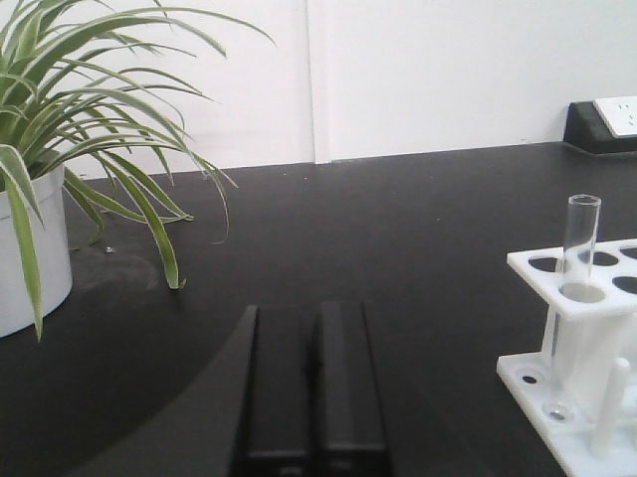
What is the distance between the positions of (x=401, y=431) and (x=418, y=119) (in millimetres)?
809

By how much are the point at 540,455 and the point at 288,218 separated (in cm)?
39.6

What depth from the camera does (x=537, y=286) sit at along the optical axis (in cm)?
28.9

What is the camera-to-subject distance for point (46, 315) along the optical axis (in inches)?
17.49

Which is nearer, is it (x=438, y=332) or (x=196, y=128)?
(x=438, y=332)

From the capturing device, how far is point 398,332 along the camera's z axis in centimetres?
39.9

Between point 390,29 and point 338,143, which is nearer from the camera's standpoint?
point 390,29

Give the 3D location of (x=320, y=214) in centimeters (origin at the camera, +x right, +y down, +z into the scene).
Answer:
(1.8, -0.3, 63.3)

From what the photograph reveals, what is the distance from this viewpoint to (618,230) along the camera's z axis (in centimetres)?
55.6

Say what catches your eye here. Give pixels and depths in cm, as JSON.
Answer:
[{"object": "white rack", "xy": [597, 306], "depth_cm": 26.7}]

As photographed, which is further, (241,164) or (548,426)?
(241,164)

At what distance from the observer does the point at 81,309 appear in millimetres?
450

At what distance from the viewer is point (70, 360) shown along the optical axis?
38.5 centimetres

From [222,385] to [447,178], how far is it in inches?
27.38

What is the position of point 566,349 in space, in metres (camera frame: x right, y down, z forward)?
(0.165, 0.084, 0.315)

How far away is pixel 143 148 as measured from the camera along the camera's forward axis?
2.615 ft

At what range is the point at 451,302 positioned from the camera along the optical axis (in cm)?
43.7
